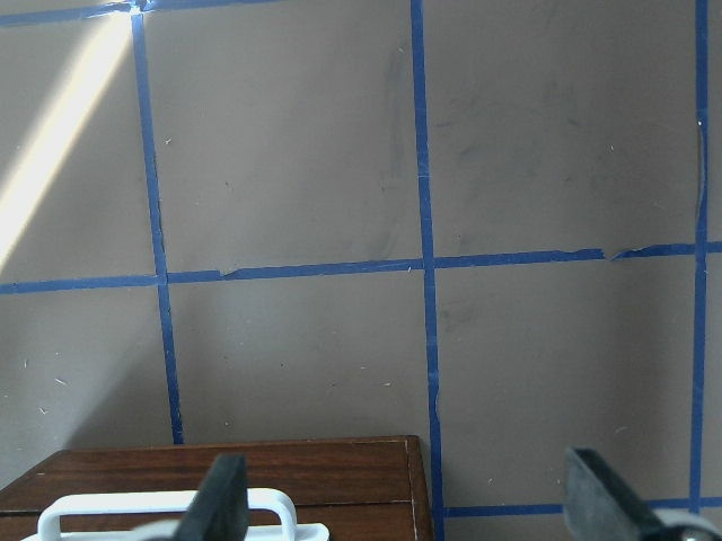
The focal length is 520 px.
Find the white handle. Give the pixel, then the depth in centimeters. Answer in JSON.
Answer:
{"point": [135, 503], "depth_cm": 33}
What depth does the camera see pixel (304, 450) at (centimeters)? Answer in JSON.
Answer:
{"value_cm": 46}
